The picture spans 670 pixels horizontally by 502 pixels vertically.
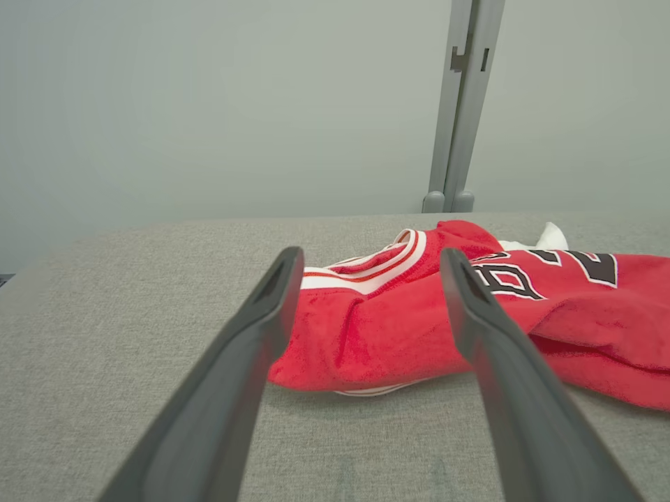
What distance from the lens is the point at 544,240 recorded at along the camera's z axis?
11.99 inches

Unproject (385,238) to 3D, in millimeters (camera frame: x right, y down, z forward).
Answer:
(53, -14, 350)

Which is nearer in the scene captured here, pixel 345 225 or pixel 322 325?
pixel 322 325

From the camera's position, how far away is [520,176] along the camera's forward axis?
0.646 m

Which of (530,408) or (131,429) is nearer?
(530,408)

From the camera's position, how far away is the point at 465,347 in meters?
0.083

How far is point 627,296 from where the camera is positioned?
0.219 m

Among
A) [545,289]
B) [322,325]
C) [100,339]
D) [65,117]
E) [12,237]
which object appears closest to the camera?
[322,325]

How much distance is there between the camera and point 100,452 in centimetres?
20.1

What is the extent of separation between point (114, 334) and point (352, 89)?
1.569 feet

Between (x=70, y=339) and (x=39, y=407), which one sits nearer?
(x=39, y=407)

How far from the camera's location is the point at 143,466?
54 millimetres

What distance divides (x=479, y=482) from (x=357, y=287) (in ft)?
0.417

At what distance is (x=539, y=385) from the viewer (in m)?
0.061

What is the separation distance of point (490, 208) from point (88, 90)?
2.494ft

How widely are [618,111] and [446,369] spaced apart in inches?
26.41

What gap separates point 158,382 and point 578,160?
0.760 metres

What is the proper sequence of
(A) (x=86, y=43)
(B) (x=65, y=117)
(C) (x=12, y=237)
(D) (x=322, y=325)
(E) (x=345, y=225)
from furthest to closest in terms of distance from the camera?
(C) (x=12, y=237) → (B) (x=65, y=117) → (A) (x=86, y=43) → (E) (x=345, y=225) → (D) (x=322, y=325)

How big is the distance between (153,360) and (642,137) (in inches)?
33.40

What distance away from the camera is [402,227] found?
1.202 feet

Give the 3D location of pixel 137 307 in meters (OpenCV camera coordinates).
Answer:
(-0.162, 0.046, 0.291)

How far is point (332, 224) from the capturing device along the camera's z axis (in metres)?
0.378

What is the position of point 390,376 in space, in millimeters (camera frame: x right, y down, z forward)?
(30, 67, 182)
